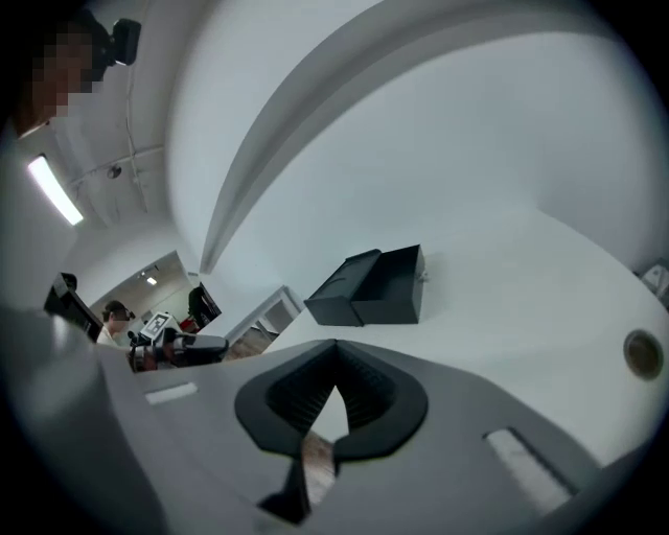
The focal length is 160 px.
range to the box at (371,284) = 37.9 cm
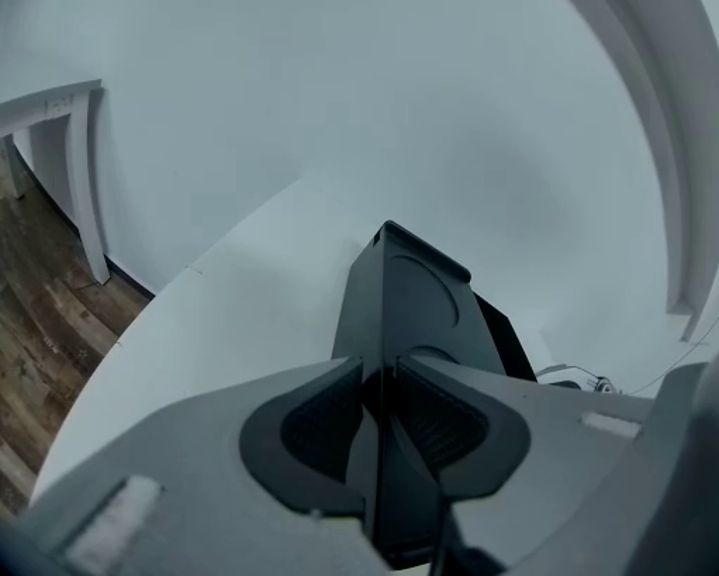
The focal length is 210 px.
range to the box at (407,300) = 16.7 cm
